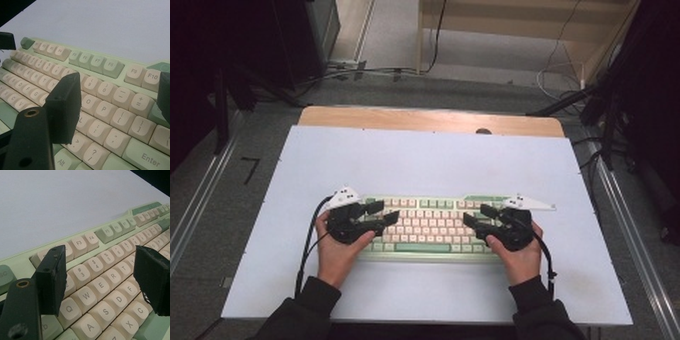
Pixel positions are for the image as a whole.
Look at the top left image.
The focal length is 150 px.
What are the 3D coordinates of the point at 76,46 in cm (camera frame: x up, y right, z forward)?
(6.8, -1.3, 27.9)

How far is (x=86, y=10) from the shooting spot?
0.35 metres

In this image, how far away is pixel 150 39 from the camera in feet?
0.71

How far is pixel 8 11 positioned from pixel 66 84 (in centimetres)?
57.3

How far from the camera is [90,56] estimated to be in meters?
0.18

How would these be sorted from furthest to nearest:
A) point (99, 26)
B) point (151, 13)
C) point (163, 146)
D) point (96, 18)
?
point (96, 18) → point (99, 26) → point (151, 13) → point (163, 146)

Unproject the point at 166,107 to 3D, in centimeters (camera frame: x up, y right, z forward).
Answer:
(-1.4, 4.9, 8.6)

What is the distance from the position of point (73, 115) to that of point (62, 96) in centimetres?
1.5

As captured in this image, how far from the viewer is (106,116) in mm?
137

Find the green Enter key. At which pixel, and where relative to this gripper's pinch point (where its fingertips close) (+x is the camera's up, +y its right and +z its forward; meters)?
[148,155], offset (-0.044, 0.019, -0.005)

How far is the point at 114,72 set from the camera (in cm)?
15.9

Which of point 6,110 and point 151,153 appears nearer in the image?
point 151,153

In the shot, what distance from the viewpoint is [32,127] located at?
66 millimetres

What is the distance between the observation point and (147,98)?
12.5 cm

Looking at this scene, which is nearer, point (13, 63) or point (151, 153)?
point (151, 153)

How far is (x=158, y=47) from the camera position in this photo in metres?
0.20

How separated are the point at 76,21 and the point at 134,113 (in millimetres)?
269

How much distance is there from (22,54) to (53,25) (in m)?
0.14
